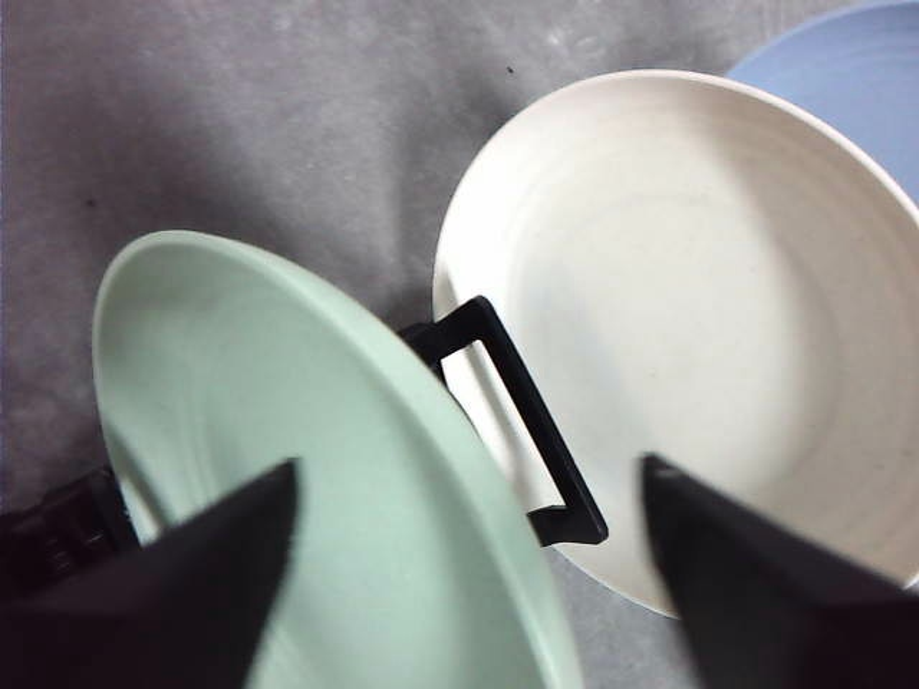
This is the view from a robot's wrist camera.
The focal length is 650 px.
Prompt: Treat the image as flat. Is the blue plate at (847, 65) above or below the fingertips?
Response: Above.

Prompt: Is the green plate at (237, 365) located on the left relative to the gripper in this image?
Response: Yep.

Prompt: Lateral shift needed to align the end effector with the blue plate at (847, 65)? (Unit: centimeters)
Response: 17.2cm to the right.

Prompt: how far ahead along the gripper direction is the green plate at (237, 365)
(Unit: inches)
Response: ~1.8in.

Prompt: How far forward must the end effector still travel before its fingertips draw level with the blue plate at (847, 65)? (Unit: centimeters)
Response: ~20.9cm.

